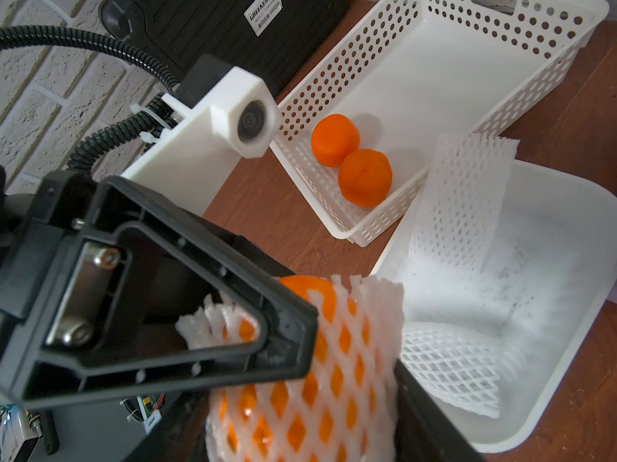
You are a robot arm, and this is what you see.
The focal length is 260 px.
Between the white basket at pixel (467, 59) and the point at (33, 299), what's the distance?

50.1 cm

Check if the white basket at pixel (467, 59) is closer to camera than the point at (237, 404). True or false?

False

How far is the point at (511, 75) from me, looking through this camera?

34.1 cm

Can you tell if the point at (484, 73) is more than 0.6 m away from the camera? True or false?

False

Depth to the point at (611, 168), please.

27.3 cm

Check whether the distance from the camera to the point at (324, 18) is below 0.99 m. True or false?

True

